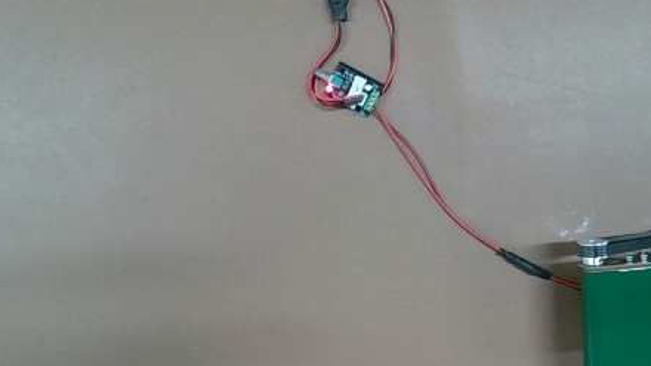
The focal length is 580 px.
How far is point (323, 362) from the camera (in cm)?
59.8
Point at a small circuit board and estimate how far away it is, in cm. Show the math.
Location: (349, 86)
Opposite edges: (331, 77), (376, 101)
Apparent size = √((376 - 331)² + (101 - 77)²) = 51 px
Actual size ≈ 4.9 cm
Depth = focal length × actual size / apparent size = 580 × 4.9 / 51 = 55.7 cm
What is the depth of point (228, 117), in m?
0.560
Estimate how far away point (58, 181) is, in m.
0.563
